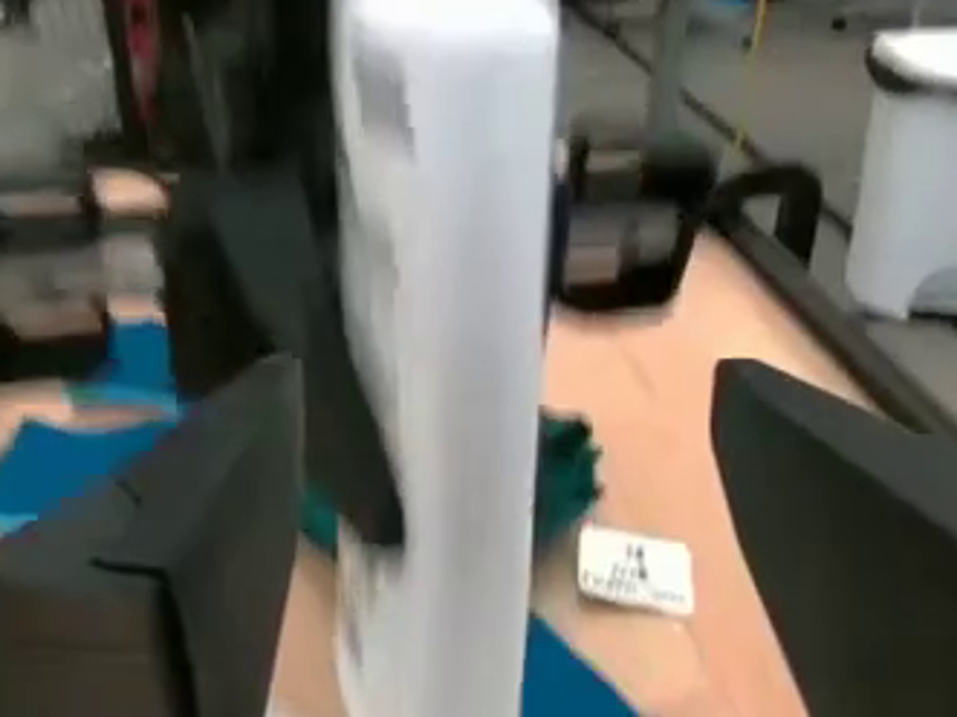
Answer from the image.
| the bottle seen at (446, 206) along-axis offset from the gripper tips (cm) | 2 |
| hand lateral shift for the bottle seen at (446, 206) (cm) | 1 left |
